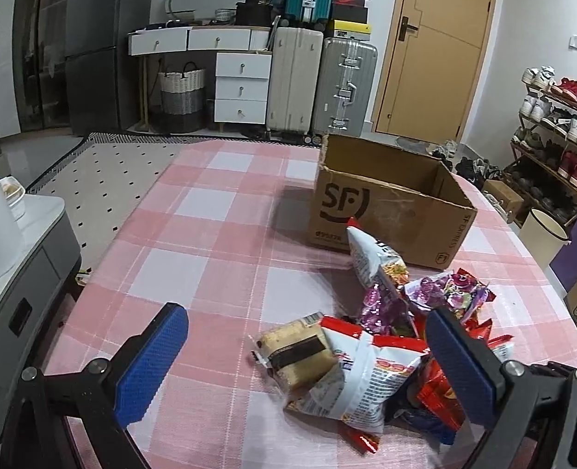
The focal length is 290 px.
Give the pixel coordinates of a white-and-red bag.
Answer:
(360, 377)

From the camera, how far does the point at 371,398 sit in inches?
6.34

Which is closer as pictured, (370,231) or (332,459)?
(332,459)

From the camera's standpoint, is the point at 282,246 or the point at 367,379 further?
the point at 282,246

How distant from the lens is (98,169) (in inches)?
53.36

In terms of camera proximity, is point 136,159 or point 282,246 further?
point 136,159

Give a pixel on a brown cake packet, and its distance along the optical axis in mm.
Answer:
[295,350], 228 mm

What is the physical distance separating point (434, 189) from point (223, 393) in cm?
41.5

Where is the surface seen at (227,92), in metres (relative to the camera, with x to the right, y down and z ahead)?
(-0.407, -0.916, 1.660)

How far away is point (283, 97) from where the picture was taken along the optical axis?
1.68 metres

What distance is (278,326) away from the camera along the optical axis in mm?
266

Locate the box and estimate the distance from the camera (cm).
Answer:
(388, 202), 30.8 cm

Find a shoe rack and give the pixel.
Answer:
(563, 132)

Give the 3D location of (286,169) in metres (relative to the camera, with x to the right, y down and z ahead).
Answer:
(-0.004, -0.124, 0.529)

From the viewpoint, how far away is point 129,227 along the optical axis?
1.148 feet

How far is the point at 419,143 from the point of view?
2276mm

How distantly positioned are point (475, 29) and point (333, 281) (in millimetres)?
2792

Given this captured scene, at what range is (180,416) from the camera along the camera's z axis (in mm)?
183

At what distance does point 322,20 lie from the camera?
4.629ft

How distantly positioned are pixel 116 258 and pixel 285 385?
247 mm

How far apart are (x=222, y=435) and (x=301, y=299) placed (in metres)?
0.16
